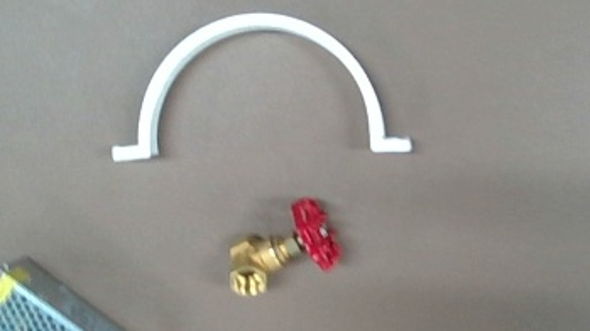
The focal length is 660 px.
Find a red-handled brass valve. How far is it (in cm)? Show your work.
Position in the image: (257, 255)
Endpoints: (232, 263), (329, 228)
Size in pixels = sqrt((329 - 232)**2 + (263 - 228)**2) = 103 px
Real size ~ 7.0 cm
Distance from the camera = focal length * real size / size in pixels = 660 * 7.0 / 103 = 44.9 cm
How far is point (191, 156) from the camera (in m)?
0.460
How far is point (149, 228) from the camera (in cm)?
46.7
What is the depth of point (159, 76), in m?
0.431
